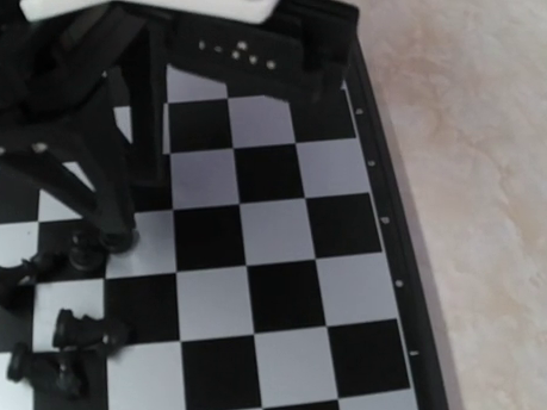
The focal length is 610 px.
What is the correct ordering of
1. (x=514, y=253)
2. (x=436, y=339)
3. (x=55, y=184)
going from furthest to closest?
(x=514, y=253)
(x=436, y=339)
(x=55, y=184)

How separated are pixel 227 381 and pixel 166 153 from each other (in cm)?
11.6

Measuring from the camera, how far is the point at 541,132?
335 millimetres

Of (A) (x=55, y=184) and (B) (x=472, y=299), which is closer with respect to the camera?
(A) (x=55, y=184)

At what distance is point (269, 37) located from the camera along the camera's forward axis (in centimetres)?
15.7

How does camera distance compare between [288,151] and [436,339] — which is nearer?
[436,339]

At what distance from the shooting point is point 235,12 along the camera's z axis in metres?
0.15

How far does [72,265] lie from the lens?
0.27m

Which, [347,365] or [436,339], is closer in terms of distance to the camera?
[347,365]

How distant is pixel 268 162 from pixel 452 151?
0.10 m

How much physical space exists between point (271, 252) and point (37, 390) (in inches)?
4.69

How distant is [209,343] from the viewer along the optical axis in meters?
0.26

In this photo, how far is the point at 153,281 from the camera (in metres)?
0.27

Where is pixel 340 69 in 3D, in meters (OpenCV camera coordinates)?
(0.019, -0.037, 0.166)

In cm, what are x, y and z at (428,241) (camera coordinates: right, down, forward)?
(7.8, 1.8, 30.1)

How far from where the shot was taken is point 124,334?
25.1 centimetres

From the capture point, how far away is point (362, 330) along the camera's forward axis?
0.26m

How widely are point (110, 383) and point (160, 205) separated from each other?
0.281 feet

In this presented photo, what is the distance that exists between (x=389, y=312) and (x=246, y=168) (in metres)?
0.10

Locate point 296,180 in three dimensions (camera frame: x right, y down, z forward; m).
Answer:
(0.011, -0.012, 0.294)

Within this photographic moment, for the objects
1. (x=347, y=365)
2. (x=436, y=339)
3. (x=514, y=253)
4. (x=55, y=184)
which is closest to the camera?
(x=55, y=184)

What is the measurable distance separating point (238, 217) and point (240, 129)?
1.96 inches

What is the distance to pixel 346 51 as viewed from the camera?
16.4 centimetres
